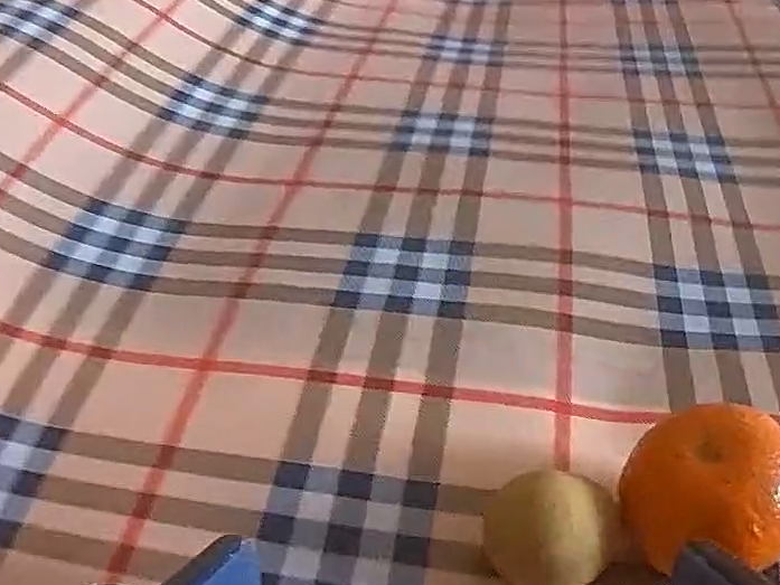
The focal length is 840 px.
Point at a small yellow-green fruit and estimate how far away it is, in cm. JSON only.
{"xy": [550, 530], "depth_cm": 16.9}
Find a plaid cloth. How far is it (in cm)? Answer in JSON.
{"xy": [397, 200], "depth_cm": 29.4}
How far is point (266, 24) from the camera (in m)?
0.403
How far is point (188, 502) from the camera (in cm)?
19.1
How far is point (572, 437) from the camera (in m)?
0.215
